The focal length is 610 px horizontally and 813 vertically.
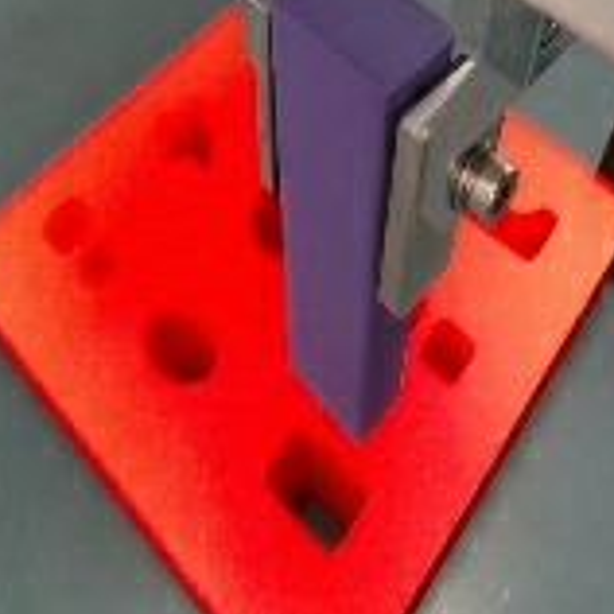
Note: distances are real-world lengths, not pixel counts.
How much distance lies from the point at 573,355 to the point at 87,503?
245 millimetres

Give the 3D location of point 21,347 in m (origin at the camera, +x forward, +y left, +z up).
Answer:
(0.258, 0.121, -0.013)

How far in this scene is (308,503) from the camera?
0.889 ft

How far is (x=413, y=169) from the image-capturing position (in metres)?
0.110

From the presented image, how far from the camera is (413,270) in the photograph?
0.422ft

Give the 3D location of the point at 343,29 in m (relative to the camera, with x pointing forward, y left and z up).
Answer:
(0.117, -0.007, 0.039)

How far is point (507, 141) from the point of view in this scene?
0.305 m

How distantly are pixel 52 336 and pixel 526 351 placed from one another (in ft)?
0.657

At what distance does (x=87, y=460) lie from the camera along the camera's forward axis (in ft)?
0.944

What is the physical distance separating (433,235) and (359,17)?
36mm

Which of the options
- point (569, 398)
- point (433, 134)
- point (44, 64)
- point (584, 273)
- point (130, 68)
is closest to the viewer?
point (433, 134)

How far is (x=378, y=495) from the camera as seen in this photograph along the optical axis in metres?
0.225

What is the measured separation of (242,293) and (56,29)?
0.550ft

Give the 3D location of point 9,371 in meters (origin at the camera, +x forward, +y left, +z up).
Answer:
(0.311, 0.152, -0.025)

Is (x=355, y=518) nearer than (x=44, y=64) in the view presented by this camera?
Yes

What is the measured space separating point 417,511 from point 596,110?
265mm

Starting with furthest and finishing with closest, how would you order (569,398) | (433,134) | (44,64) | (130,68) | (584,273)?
(130,68) > (44,64) > (569,398) > (584,273) > (433,134)

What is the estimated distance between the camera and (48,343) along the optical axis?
258 millimetres

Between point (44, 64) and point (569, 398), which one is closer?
point (569, 398)

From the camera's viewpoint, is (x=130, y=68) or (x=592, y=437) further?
(x=130, y=68)

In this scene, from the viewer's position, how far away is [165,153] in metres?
0.307

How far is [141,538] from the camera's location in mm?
271

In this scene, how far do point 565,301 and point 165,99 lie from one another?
0.696 feet
